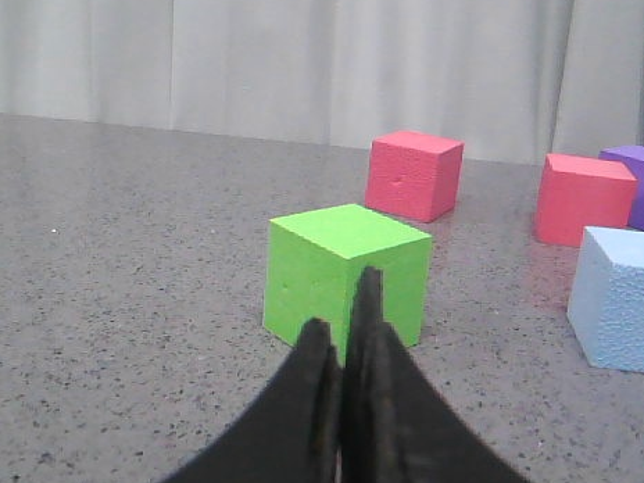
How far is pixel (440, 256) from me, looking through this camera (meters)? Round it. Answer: Approximately 0.49 meters.
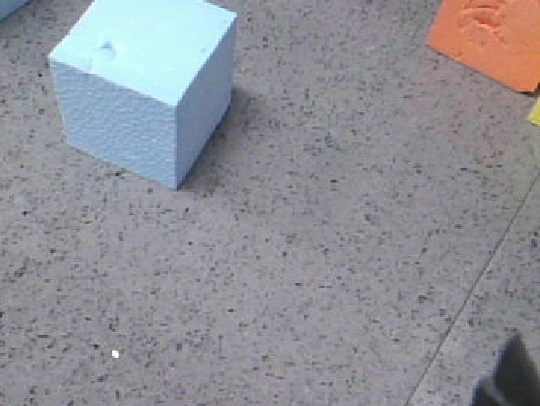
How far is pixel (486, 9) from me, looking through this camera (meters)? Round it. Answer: Approximately 0.38 meters.
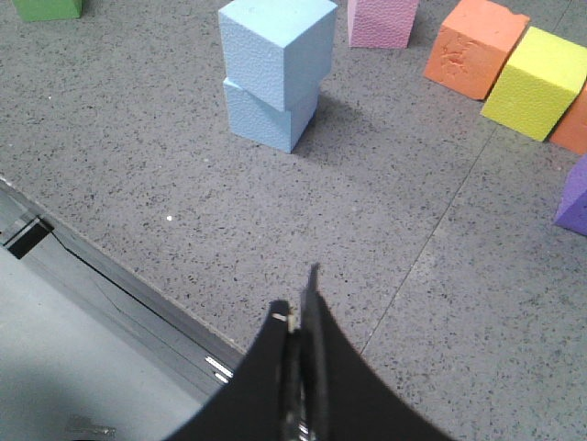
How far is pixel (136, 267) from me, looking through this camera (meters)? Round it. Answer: Approximately 0.33 meters.
